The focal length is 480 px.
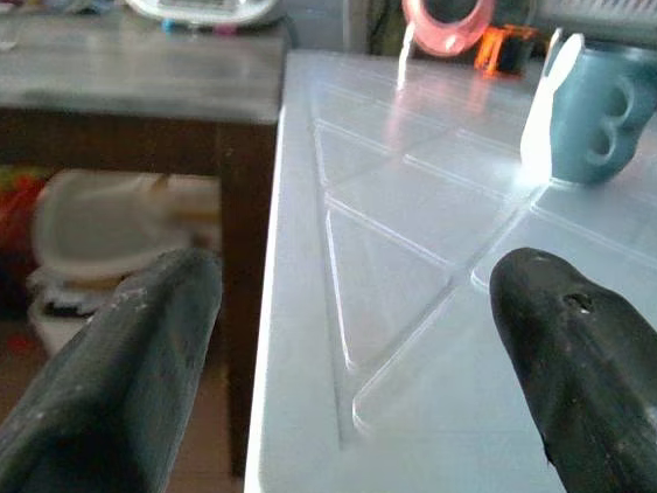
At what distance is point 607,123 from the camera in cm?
31.4

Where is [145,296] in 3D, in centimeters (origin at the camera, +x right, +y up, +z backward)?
(-2.8, -0.8, -7.3)

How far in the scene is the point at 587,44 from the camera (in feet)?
1.115

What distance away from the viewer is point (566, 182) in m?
0.353

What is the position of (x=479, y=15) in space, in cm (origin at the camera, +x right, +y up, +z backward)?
(22.7, 34.8, -71.1)

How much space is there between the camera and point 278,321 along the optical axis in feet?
0.627

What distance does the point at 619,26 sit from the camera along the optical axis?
762 mm

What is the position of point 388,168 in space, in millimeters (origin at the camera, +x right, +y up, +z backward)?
(44, 57, -350)

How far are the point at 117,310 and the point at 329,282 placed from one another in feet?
0.493

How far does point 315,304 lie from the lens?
0.663 feet

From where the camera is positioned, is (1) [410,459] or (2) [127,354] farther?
(1) [410,459]

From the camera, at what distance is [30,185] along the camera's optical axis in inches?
39.42

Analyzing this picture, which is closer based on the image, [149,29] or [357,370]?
[357,370]

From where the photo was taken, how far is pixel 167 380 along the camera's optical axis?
0.237 ft

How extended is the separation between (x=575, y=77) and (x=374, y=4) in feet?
2.161

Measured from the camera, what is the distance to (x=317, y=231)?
0.846 ft

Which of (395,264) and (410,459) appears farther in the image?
(395,264)

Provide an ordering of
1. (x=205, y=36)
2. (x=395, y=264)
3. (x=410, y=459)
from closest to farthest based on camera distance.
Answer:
(x=410, y=459), (x=395, y=264), (x=205, y=36)

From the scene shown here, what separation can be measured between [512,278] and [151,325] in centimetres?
6.7

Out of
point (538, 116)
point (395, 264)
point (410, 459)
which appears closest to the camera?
point (410, 459)

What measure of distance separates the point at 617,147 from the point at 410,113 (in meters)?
0.215

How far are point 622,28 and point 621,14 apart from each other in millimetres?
23

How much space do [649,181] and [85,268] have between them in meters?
0.891
